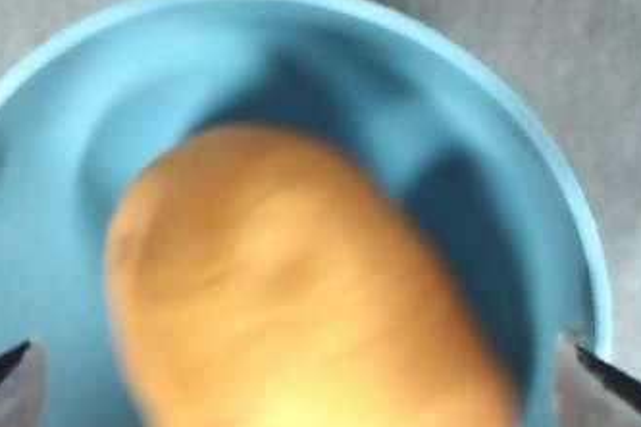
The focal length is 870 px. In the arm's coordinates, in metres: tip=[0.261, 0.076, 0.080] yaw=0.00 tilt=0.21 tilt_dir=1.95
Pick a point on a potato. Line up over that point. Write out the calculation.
Potato: pixel (328, 404)
Going straight down, the gripper lands at: (318, 327)
Offset right in the image ≈ 0.002 m
Offset up in the image ≈ -0.014 m
Image right, in the arm's axes = (cos(yaw), sin(yaw)) = (cos(0.00), sin(0.00)) = (1.000, 0.000)
Image up, in the arm's axes = (-sin(yaw), cos(yaw)) = (0.000, 1.000)
Move = offset right · image right + offset up · image up = 0.002 · (1.000, 0.000) + (-0.014) · (0.000, 1.000) = (0.002, -0.014) m
Target = tip + move = (0.261, 0.076) + (0.002, -0.014) = (0.263, 0.062) m
Length of the move = √(0.002² + (-0.014)²) = 0.014 m
Lined up already (within 0.02 m)? 0.014 < 0.02, so yes
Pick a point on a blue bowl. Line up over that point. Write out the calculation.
Blue bowl: pixel (166, 64)
Going straight down, the gripper lands at: (318, 327)
Offset right in the image ≈ -0.032 m
Offset up in the image ≈ 0.044 m
Image right, in the arm's axes = (cos(yaw), sin(yaw)) = (cos(0.00), sin(0.00)) = (1.000, 0.000)
Image up, in the arm's axes = (-sin(yaw), cos(yaw)) = (0.000, 1.000)
Move = offset right · image right + offset up · image up = -0.032 · (1.000, 0.000) + 0.044 · (0.000, 1.000) = (-0.032, 0.044) m
Target = tip + move = (0.261, 0.076) + (-0.032, 0.044) = (0.229, 0.120) m
Length of the move = √((-0.032)² + 0.044²) = 0.054 m
Lined up already (within 0.02 m)? 0.054 ≥ 0.02, so no
